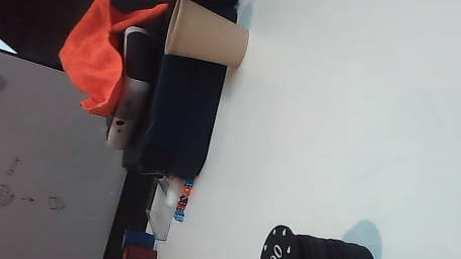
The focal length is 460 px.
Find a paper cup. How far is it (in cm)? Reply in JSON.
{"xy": [205, 33], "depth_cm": 56.6}
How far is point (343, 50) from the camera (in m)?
0.34
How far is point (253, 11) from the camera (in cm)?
60.2
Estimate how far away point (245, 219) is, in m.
0.45
